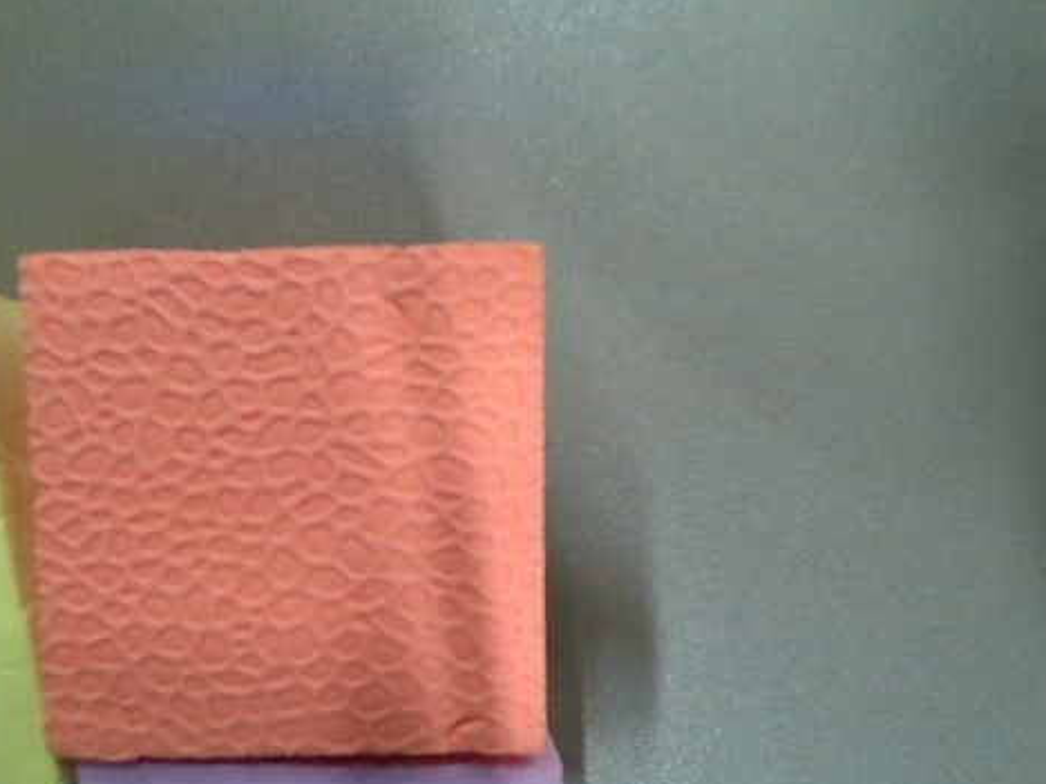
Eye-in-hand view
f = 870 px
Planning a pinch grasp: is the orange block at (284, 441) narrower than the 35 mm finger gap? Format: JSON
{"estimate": false}
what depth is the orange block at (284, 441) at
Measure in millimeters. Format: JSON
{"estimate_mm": 100}
